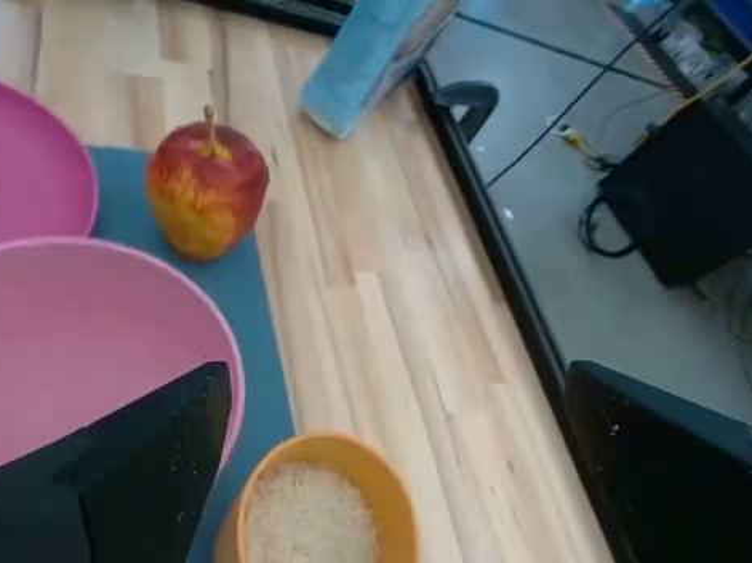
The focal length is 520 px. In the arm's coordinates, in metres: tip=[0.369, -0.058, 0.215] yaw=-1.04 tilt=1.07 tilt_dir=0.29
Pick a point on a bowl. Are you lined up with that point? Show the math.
Bowl: pixel (24, 352)
Going straight down, the gripper lands at: (243, 529)
Offset right in the image ~ -0.112 m
Offset up in the image ~ 0.083 m
Image right, in the arm's axes = (cos(yaw), sin(yaw)) = (cos(-1.04), sin(-1.04)) = (0.506, -0.862)
Image up, in the arm's axes = (-sin(yaw), cos(yaw)) = (0.862, 0.506)
Move = offset right * image right + offset up * image up = -0.112 * (0.506, -0.862) + 0.083 * (0.862, 0.506) = (0.015, 0.139) m
New position = tip + move = (0.369, -0.058) + (0.015, 0.139) = (0.384, 0.081) m
Distance to move = sqrt(0.015**2 + 0.139**2) = 0.140 m
Lined up (within 0.02 m)? 0.140 >= 0.02, so no
